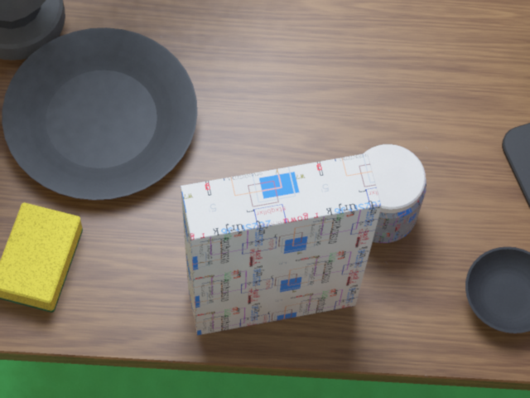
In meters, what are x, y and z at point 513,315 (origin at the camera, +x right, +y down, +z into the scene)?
(0.289, 0.135, 1.534)

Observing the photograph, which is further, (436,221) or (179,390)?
(179,390)

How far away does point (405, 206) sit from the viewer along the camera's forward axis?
148.7 centimetres

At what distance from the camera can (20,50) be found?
1.641m

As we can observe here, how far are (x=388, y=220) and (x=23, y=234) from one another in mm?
422

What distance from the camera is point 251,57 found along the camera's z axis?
167.4 centimetres

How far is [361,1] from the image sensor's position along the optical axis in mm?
1714

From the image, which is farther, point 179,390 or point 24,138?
point 179,390

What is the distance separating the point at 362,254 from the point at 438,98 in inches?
13.57

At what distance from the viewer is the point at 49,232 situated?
1.528m

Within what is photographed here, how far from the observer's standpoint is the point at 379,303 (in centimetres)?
154.1

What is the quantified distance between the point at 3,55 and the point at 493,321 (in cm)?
68.5

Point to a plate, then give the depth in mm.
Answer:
[99, 114], 1630 mm

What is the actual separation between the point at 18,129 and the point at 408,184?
48.0 cm

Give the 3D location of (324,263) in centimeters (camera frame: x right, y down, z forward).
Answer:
(6.2, 6.8, 139.1)

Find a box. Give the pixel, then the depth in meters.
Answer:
(278,242), 1.312 meters

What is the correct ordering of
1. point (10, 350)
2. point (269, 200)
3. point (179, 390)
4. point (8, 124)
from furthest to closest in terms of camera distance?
point (179, 390)
point (8, 124)
point (10, 350)
point (269, 200)

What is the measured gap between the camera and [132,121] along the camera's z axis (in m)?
1.627

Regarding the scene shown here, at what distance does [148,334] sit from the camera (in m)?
1.517
